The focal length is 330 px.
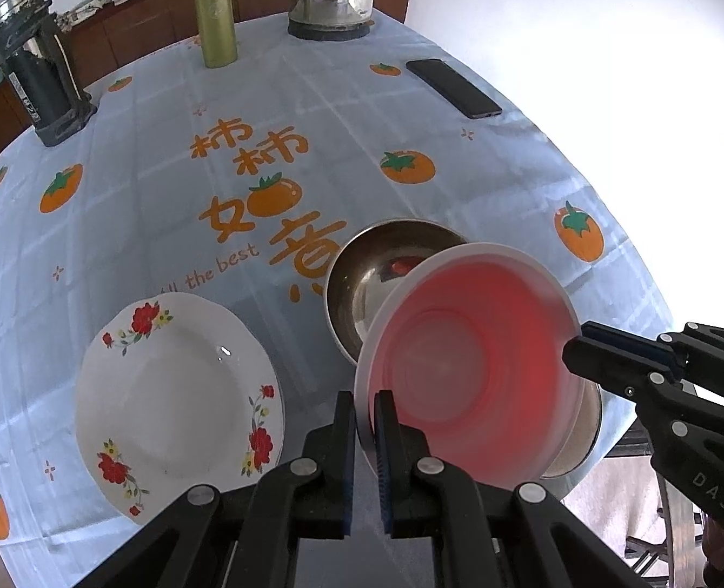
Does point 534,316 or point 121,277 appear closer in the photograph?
point 534,316

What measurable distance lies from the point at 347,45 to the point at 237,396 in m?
0.588

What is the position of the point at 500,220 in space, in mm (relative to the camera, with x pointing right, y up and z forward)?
(151, 82, 336)

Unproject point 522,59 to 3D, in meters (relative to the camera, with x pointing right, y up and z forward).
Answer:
(0.457, 0.682, 0.695)

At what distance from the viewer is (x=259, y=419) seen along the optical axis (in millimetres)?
203

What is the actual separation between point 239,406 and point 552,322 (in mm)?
209

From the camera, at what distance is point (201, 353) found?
0.232 m

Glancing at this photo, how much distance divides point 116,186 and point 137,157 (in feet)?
0.163

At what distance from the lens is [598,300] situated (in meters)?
0.311

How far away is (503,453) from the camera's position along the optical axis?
0.142 meters

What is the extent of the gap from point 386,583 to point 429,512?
22.0 cm

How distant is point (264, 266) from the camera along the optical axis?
11.31 inches

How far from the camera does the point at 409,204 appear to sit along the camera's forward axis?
32.9cm

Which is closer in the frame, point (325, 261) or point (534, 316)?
point (534, 316)

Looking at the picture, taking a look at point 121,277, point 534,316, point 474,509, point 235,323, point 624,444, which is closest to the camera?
point 474,509

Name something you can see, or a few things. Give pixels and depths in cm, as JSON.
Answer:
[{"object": "steel bowl", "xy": [384, 262], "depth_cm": 25.0}, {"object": "pink bowl", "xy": [471, 370], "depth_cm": 17.1}, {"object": "small bowl", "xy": [582, 429], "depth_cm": 21.5}]

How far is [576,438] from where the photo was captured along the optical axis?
0.215 metres

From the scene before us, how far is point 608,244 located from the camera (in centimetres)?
34.9
